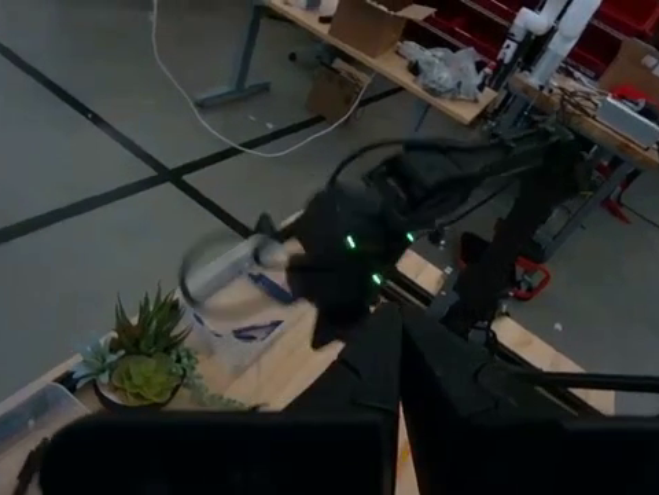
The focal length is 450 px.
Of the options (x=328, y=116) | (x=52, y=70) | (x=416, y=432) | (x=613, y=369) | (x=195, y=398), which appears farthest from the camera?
(x=328, y=116)

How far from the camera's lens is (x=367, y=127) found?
358.9 centimetres

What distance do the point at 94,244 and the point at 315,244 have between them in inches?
67.17

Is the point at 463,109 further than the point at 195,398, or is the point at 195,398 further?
the point at 463,109

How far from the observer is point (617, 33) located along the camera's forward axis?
328.4cm

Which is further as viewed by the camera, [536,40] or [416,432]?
[536,40]

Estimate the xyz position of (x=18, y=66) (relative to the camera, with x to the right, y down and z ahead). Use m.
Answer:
(-1.686, -0.982, 2.532)

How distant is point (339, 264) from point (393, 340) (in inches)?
13.83

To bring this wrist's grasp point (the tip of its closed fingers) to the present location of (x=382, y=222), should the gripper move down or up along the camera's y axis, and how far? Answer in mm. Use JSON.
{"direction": "up", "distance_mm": 44}

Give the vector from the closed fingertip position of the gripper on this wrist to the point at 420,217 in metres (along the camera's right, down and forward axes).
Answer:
(0.070, -0.048, 0.313)

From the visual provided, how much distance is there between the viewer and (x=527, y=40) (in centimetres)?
207.6

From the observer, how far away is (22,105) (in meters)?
2.313

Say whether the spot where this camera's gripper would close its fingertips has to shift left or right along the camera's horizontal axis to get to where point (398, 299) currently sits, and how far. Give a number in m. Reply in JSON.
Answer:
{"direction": "right", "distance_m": 0.118}

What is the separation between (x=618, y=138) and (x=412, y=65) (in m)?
1.047

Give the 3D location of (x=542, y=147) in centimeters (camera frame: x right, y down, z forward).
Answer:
(24.5, -11.4, 49.2)

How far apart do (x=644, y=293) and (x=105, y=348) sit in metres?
3.762

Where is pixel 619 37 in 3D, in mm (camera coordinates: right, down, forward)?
(2257, -1629, 3281)

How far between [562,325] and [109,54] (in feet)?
10.881

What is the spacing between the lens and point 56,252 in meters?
1.767

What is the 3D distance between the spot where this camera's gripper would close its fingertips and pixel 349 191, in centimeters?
30.5

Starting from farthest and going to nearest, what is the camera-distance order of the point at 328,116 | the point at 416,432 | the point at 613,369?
the point at 328,116 → the point at 613,369 → the point at 416,432

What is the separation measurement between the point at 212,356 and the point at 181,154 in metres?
2.061

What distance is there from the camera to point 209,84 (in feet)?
10.370

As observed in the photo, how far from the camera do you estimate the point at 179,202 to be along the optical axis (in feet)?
7.254

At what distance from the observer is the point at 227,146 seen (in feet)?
8.847

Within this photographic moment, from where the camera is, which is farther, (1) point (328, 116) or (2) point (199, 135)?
(1) point (328, 116)

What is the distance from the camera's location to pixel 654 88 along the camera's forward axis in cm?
226.1
